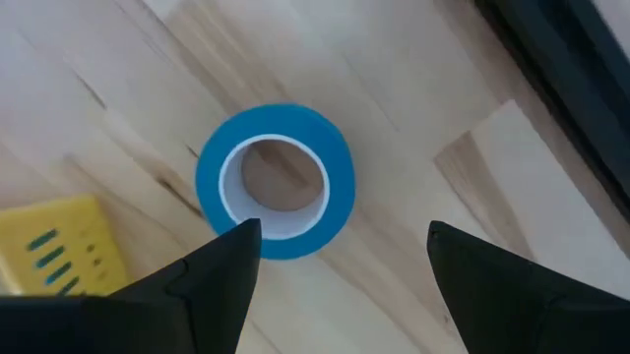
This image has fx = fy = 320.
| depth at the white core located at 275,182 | 6 inches |
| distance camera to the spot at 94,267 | 6 inches |
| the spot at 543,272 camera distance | 3 inches |
